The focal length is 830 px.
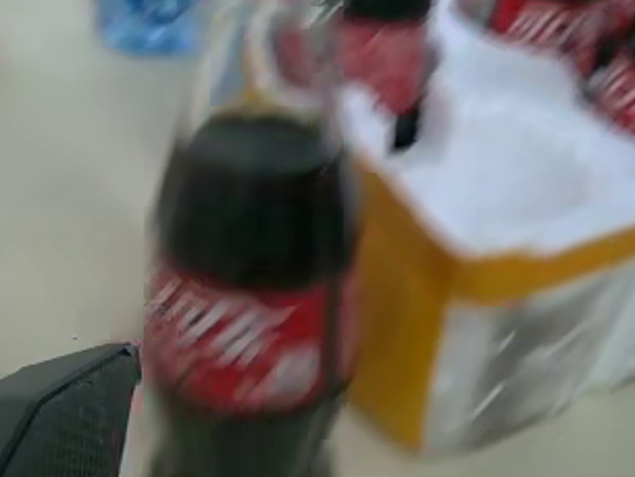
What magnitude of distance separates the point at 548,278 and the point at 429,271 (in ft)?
0.114

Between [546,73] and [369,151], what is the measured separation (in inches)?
3.91

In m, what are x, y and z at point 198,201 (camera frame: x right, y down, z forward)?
(-0.025, -0.008, 0.175)

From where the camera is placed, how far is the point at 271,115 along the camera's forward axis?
171mm

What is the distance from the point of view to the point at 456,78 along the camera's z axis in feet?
0.997

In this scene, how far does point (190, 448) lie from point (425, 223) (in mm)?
85

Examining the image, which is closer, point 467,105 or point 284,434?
point 284,434

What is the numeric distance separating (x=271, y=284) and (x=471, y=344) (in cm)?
8.4

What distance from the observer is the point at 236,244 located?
0.570 ft

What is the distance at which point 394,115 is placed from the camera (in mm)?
286

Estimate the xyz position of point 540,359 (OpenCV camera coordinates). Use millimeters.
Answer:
(72, 39, 261)

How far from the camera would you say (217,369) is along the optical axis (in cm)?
18.7

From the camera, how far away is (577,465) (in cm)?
28.1

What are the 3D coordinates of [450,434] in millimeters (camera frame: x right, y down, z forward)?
(45, 66, 270)

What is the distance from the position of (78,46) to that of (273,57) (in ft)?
1.225

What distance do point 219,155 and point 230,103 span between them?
1.1cm

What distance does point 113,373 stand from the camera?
9.5 centimetres

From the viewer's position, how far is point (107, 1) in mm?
493

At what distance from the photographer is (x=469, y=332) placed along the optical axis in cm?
23.1

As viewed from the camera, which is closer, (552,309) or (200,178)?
(200,178)
